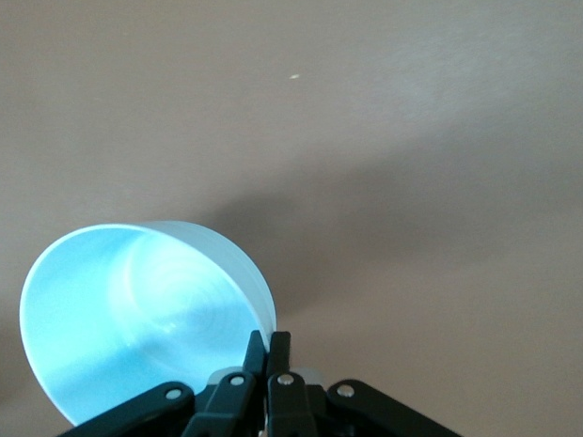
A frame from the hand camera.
- How much more remote from the camera is pixel (330, 8) than the blue bowl at (133, 312)? No need to be exact. Use a full sentence.
- The offset in depth of pixel (330, 8) relative to the blue bowl at (133, 312) is 90 millimetres.
- Which object has the greater depth, pixel (65, 60) or pixel (105, 406)? Use a full sentence.
- Of pixel (65, 60) and pixel (105, 406), the more remote from the camera is pixel (65, 60).
- Of pixel (501, 66) and pixel (37, 21), which one is farther from the camera? Use a full sentence.
- Of pixel (37, 21) and pixel (501, 66), the more distant from the viewpoint is pixel (37, 21).
- Would you say pixel (165, 262) or pixel (268, 43) is farther from the camera? Use a full sentence.
- Of pixel (165, 262) and pixel (268, 43), the one sitting further away is pixel (268, 43).
- In the actual world, pixel (501, 66) is how far from the blue bowl at (133, 312)? No need to be exact. Use a full sentence.
- As the crow flies, pixel (501, 66) to the blue bowl at (133, 312) is 316 millimetres.
